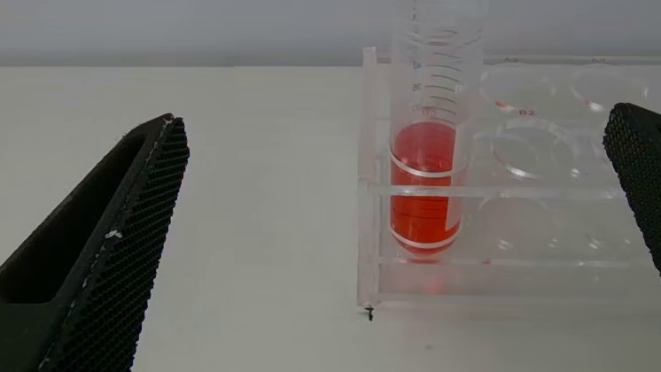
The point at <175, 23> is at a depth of 361 mm.
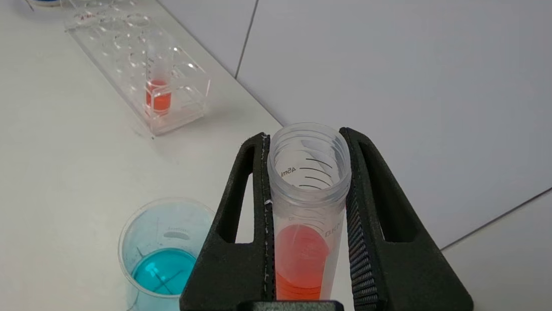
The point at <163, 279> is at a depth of 319 mm.
